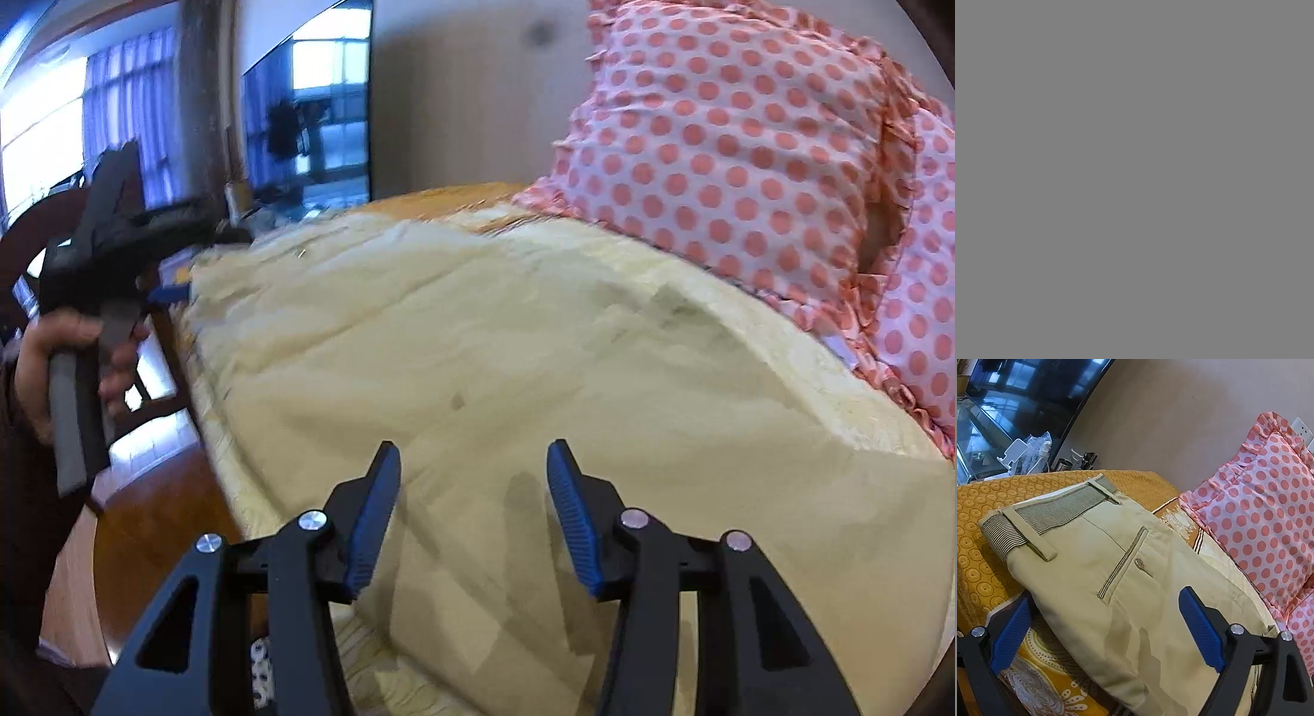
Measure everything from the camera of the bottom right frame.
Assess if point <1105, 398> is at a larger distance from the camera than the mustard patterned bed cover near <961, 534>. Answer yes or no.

Yes.

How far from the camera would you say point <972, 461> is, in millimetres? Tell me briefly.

Looking through the camera, point <972, 461> is about 512 millimetres away.

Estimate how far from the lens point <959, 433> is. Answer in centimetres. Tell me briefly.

Point <959, 433> appears at a camera distance of 60.2 centimetres.

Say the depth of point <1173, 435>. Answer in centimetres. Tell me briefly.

The camera is separated from point <1173, 435> by 56.6 centimetres.

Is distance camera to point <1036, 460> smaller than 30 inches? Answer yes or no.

Yes.

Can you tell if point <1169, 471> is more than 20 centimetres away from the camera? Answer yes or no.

Yes.

